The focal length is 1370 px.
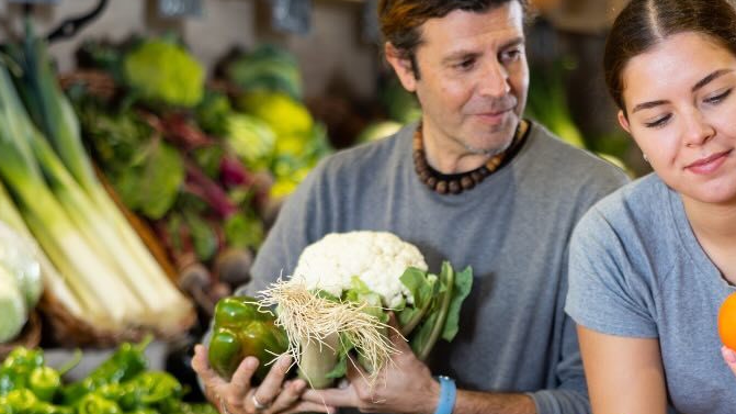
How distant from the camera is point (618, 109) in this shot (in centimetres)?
208

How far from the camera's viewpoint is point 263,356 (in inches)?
90.6

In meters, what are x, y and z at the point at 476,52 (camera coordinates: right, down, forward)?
(0.19, -0.28, 2.45)

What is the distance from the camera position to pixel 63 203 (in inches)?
140

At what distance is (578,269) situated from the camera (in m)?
2.13

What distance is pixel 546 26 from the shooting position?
4.83 meters

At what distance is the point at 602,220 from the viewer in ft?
7.01

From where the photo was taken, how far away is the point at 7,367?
9.01ft

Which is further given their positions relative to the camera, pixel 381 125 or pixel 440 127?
pixel 381 125

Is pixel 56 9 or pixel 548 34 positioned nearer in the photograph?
pixel 56 9

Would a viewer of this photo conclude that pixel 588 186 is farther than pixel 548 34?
No

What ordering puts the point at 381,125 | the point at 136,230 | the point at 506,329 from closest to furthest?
the point at 506,329, the point at 136,230, the point at 381,125

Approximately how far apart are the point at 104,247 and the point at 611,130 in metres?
2.27

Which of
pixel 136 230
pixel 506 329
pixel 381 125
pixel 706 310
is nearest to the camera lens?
pixel 706 310

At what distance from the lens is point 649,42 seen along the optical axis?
6.19 feet

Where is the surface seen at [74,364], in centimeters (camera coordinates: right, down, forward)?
(-59, 32, 281)

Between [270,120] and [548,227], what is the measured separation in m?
1.83

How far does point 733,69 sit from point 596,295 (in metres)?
0.42

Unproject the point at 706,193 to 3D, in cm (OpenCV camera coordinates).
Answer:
(47, -2, 187)

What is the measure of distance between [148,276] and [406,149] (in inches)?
42.1

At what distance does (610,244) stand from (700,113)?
1.06 ft

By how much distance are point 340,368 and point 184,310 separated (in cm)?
138

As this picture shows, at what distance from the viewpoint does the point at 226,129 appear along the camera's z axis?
13.4 ft
